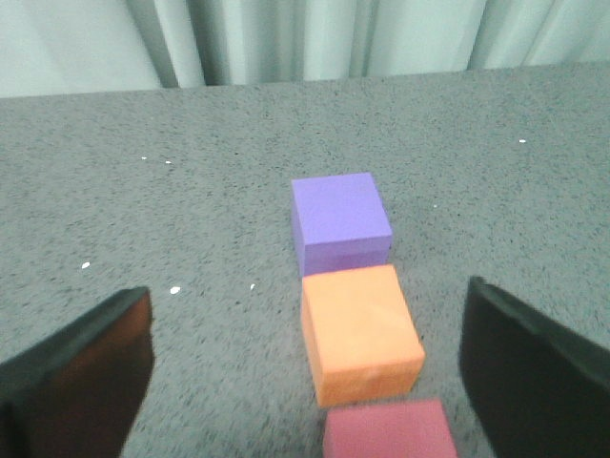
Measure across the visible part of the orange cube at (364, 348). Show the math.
True size ≈ 7.9 cm
Opposite edges: (351, 269), (373, 398)
Size in the image = sqrt((373 - 351)^2 + (398 - 269)^2) = 131 px
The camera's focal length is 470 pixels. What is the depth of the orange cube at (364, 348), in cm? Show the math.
Distance from the camera = focal length * true size / size in the image = 470 * 7.9 / 131 = 28.3 cm
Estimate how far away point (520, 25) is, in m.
0.511
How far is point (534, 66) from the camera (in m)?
0.558
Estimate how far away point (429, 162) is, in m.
0.445
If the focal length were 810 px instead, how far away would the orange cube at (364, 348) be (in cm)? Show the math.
Distance from the camera = focal length * true size / size in the image = 810 * 7.9 / 131 = 48.8 cm
